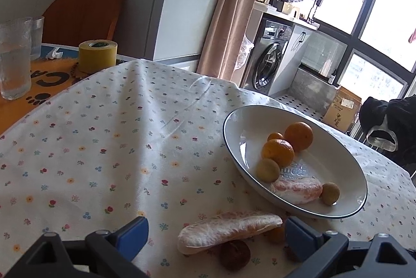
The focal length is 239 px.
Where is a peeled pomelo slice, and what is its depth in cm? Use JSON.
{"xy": [230, 231], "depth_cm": 18.3}
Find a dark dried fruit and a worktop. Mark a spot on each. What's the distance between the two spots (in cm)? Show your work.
Dark dried fruit: pixel (235, 255), depth ~ 17.9 cm
Worktop: pixel (77, 148), depth ~ 23.7 cm
Gap in the image plane ~ 19.6 cm
Depth gap = 23.7 - 17.9 = 5.8 cm
Straight-line distance = sqrt(gap in the image plane**2 + depth gap**2) = sqrt(19.6**2 + 5.8**2) = 20.4 cm
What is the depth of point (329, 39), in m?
2.257
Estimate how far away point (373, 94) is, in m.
2.239
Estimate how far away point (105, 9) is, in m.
0.761
